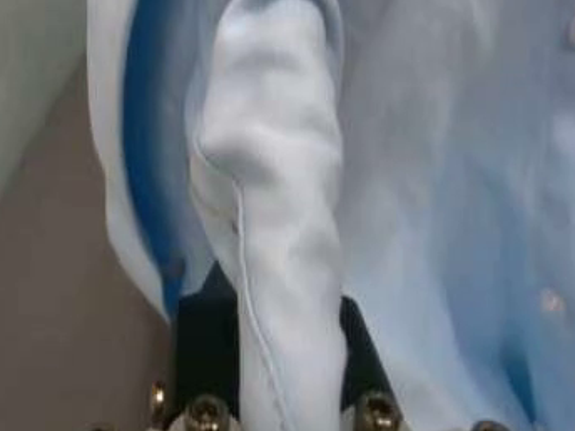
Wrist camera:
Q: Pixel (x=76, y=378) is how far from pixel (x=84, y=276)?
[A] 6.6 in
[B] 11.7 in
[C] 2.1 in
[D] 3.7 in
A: [D] 3.7 in
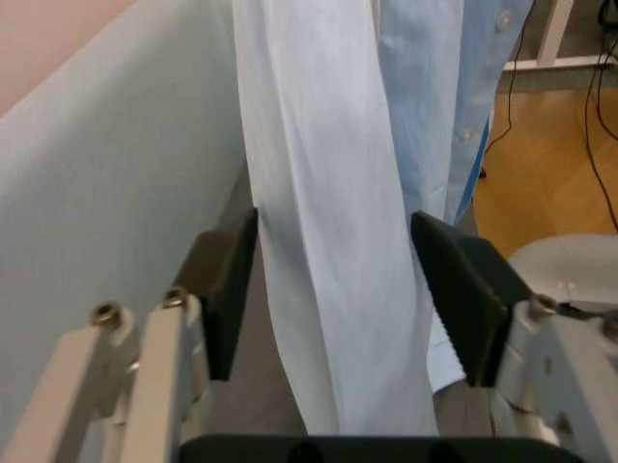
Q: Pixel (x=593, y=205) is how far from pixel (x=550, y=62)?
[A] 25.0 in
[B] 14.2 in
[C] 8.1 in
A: [A] 25.0 in
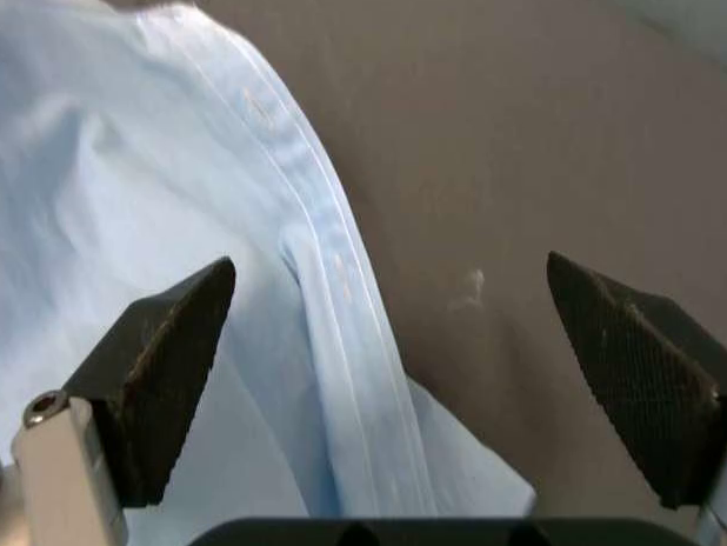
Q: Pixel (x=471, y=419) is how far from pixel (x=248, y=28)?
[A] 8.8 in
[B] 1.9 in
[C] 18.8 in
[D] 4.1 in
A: [A] 8.8 in
